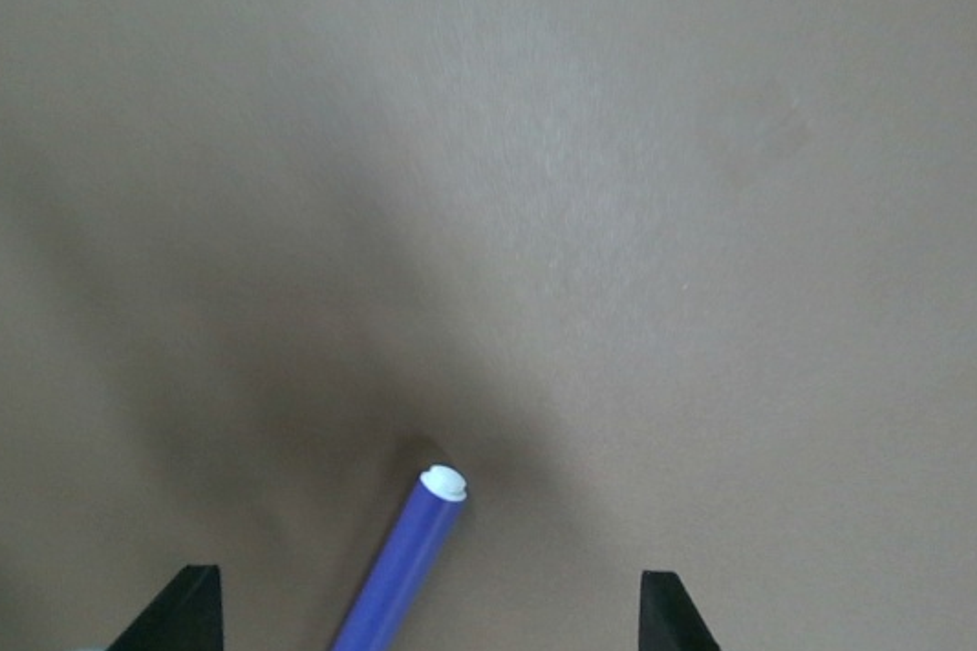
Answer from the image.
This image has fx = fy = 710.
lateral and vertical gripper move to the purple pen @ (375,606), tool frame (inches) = left 0.8 / down 1.2
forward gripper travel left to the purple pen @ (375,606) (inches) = 1.9
